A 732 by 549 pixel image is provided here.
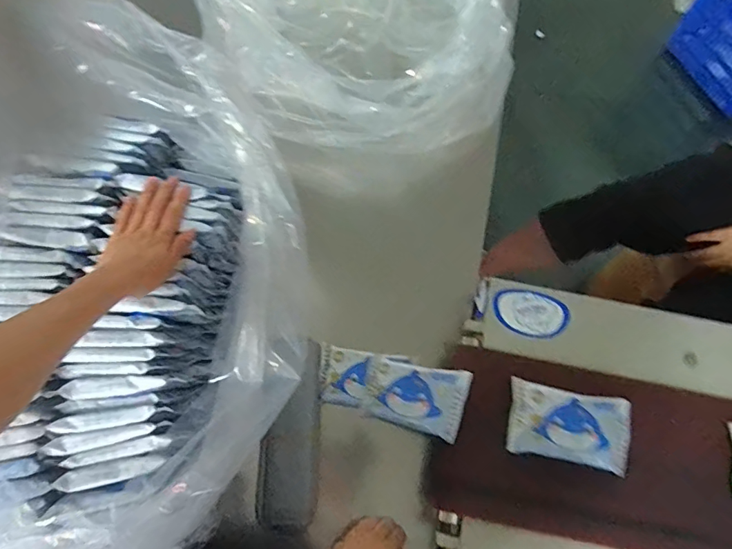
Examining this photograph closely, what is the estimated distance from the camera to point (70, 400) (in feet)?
1.684

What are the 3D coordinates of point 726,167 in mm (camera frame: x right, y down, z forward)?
(690, -204, 880)

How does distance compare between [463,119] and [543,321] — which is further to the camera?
[463,119]

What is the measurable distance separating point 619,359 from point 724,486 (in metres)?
0.180

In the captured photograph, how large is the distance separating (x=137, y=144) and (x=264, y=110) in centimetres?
21.1

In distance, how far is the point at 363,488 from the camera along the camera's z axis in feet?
3.385

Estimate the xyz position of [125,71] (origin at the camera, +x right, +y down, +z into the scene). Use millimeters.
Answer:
(-262, -222, 502)

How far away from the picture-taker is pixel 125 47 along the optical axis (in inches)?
18.93

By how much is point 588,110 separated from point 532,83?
0.273 meters

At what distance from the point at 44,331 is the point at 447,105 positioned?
62.5 centimetres

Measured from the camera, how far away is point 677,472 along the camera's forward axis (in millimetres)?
566

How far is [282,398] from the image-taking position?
477mm

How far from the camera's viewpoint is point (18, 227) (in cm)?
57.0

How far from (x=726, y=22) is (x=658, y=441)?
1845mm

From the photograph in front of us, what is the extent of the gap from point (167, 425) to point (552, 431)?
17.34 inches

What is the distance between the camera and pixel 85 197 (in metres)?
0.579

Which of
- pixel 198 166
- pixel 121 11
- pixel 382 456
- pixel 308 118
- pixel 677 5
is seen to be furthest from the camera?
pixel 677 5

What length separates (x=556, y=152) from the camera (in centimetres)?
208.1

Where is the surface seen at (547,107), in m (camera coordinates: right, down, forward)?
(0.797, -0.736, 2.024)

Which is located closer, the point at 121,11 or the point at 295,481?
the point at 121,11

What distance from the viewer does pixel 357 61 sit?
84.9cm

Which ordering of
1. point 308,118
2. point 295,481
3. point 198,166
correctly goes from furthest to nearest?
1. point 308,118
2. point 198,166
3. point 295,481
